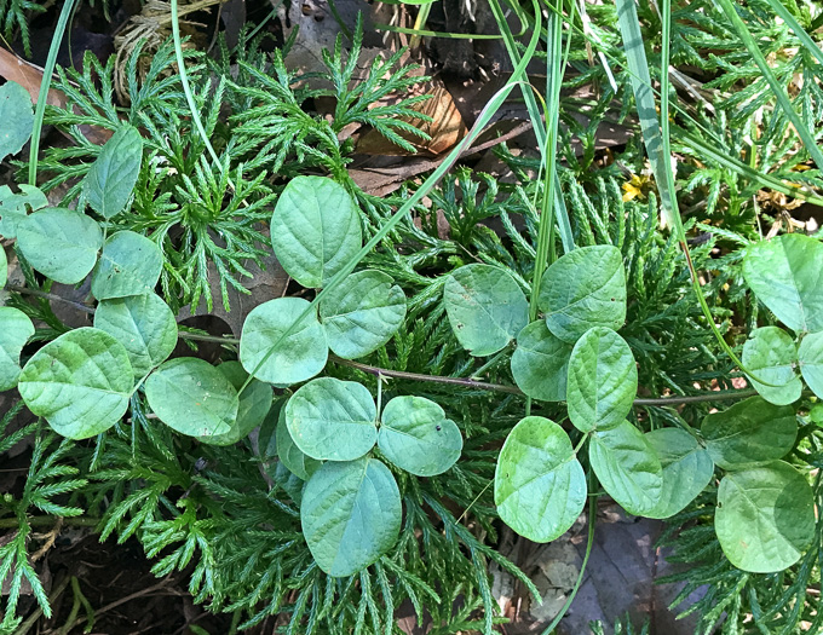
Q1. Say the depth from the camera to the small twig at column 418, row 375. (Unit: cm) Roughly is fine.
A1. 20 centimeters

